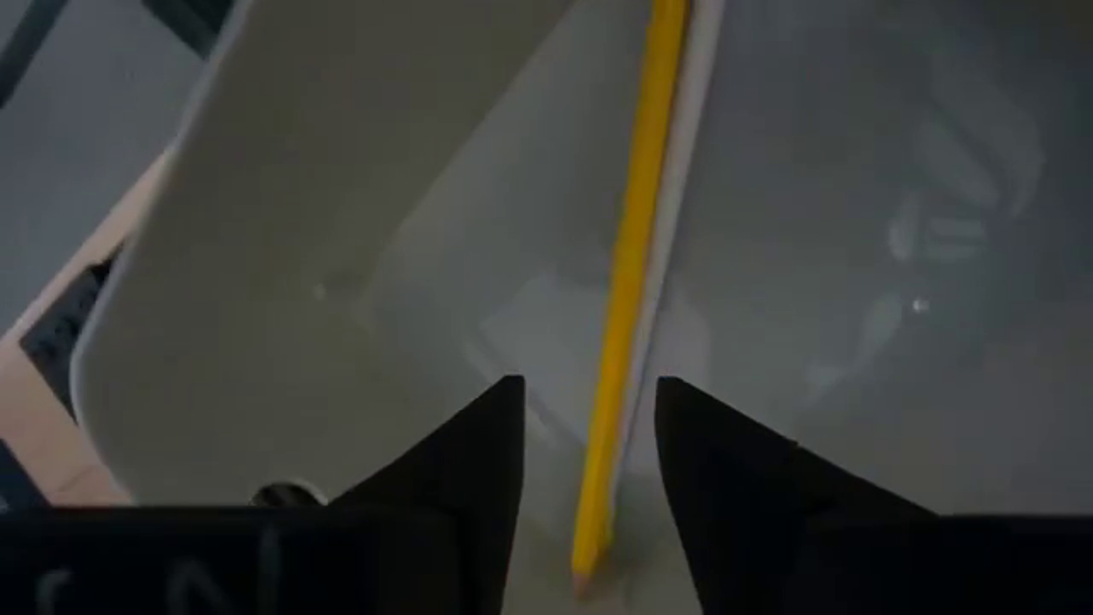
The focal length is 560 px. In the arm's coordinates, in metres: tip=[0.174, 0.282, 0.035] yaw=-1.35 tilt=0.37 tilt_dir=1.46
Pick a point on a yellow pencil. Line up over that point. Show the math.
Yellow pencil: at (631, 292)
Spot straight below the gripper: (646, 345)
Error right in the picture ≈ -0.004 m
Error up in the picture ≈ 0.015 m
Picture right, in the arm's axes = (cos(yaw), sin(yaw)) = (cos(-1.35), sin(-1.35)) = (0.219, -0.976)
Picture up, in the arm's axes = (-sin(yaw), cos(yaw)) = (0.976, 0.219)
Move = error right · picture right + error up · picture up = -0.004 · (0.219, -0.976) + 0.015 · (0.976, 0.219) = (0.014, 0.007) m
Goal = tip + move = (0.174, 0.282) + (0.014, 0.007) = (0.188, 0.289) m
Distance to move = √(0.014² + 0.007²) = 0.016 m
Lined up before moving (within 0.02 m)? 0.016 < 0.02, so yes
